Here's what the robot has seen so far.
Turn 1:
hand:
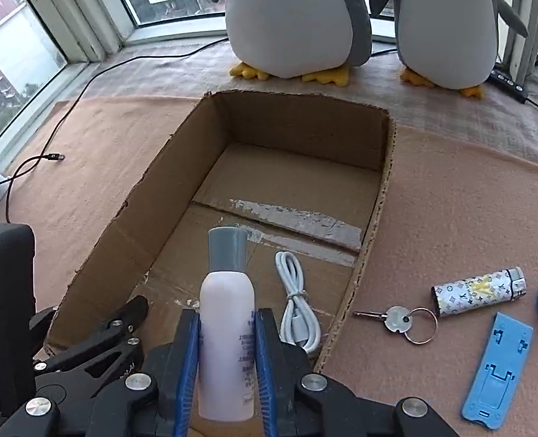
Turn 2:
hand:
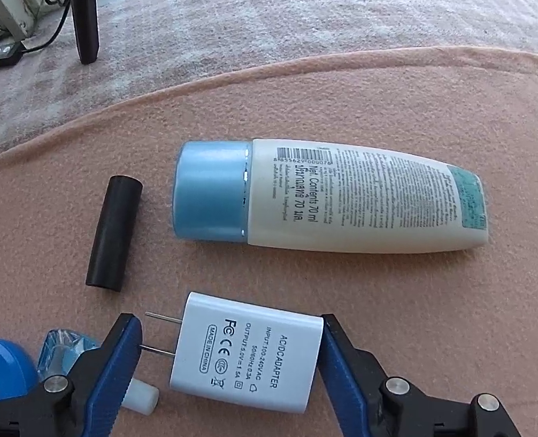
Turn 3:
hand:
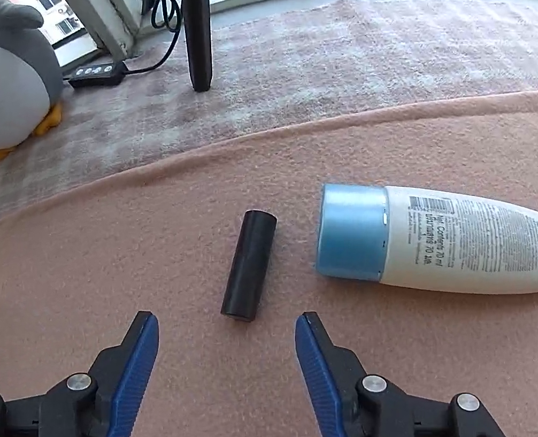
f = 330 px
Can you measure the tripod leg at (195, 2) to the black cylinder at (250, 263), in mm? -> 173 mm
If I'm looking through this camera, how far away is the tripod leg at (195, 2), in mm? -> 183 mm
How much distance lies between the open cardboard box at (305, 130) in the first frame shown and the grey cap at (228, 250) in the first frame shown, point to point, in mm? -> 180 mm
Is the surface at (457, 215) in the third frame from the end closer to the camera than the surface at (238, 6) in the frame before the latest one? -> No
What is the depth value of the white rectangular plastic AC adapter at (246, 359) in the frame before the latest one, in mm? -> 94 mm
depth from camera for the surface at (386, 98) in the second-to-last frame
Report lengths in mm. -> 175 mm
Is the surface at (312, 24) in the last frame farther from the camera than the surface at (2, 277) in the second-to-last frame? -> Yes
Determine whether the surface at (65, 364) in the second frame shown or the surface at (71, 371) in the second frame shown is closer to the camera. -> The surface at (71, 371) in the second frame shown
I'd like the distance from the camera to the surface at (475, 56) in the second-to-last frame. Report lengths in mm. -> 195 mm
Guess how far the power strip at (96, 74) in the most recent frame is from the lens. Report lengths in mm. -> 261 mm
